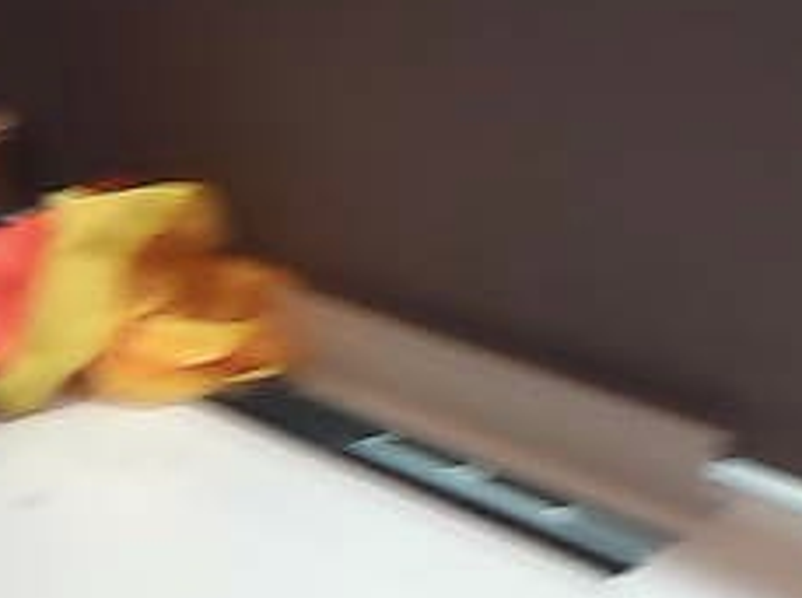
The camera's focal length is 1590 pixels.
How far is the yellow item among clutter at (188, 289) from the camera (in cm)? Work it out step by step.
Actual size ≈ 17.9 cm
Edge pixels: (32, 302), (287, 282)
Apparent size = √((287 - 32)² + (302 - 282)²) = 256 px
Distance = focal length · actual size / apparent size = 1590 · 17.9 / 256 = 111.2 cm
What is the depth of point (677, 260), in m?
0.885
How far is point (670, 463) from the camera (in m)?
0.913
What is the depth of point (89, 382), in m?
1.080
